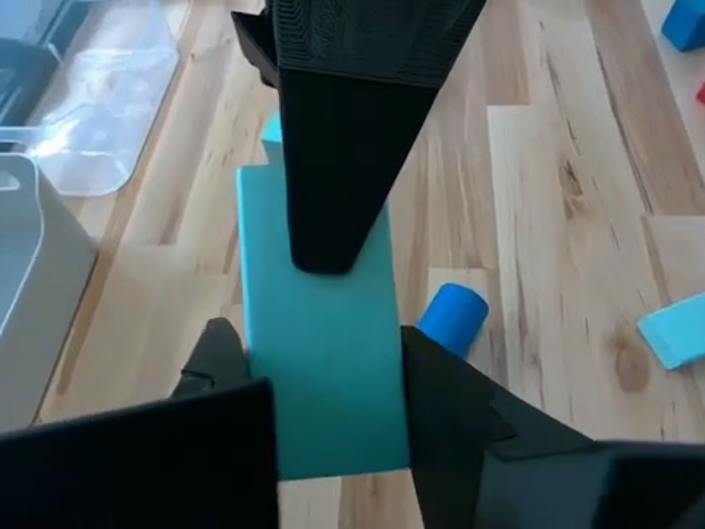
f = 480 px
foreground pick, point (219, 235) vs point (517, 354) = point (517, 354)
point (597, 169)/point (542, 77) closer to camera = point (597, 169)
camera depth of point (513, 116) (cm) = 36
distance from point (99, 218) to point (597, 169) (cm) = 36
